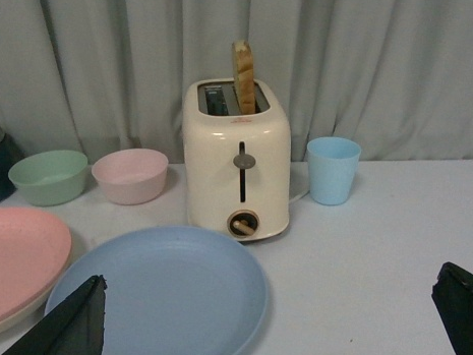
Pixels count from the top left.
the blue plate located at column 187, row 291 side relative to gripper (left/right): left
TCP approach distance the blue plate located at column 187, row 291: 0.26 m
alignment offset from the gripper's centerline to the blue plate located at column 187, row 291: left: 0.05 m / down: 0.26 m
